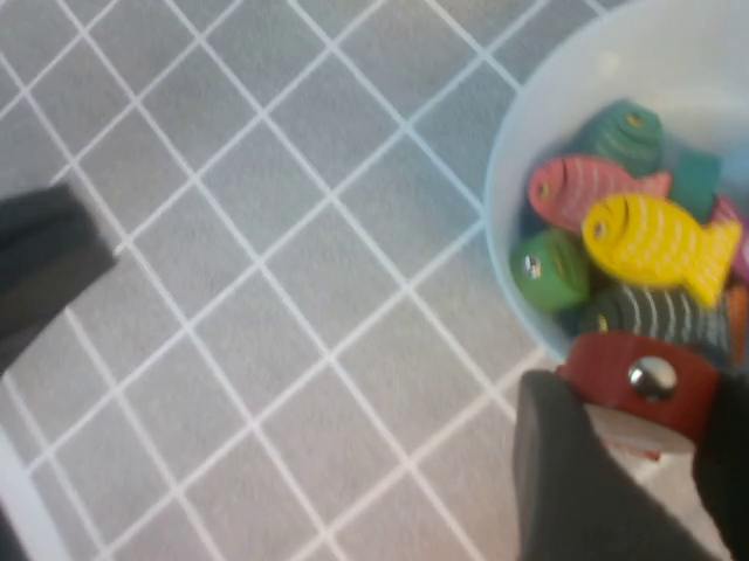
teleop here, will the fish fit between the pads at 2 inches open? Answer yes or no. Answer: yes
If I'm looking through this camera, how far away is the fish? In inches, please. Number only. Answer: 8
